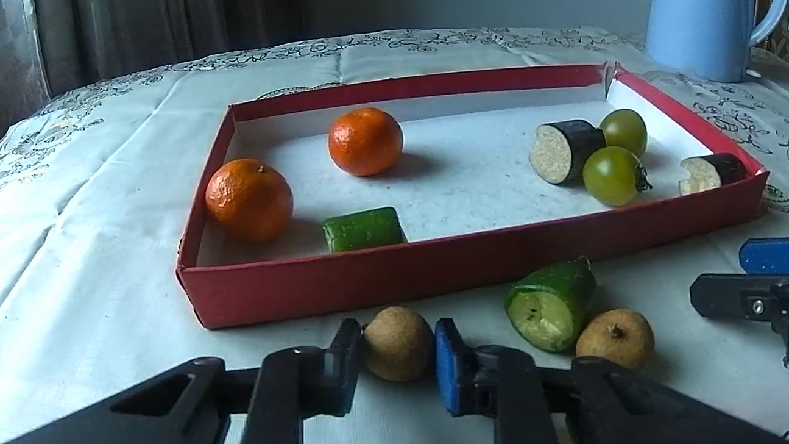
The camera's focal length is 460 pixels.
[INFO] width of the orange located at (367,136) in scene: 0.044 metres
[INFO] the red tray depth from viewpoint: 0.326 metres
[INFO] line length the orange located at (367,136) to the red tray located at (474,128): 0.103 metres
